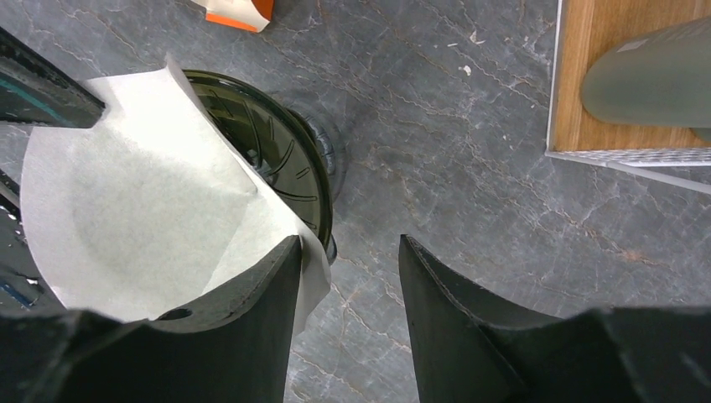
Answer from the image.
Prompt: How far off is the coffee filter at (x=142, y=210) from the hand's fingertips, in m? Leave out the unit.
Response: 0.081

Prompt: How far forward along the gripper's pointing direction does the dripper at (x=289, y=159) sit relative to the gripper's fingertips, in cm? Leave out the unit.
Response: 2.1

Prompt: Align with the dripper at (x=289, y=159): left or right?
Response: left

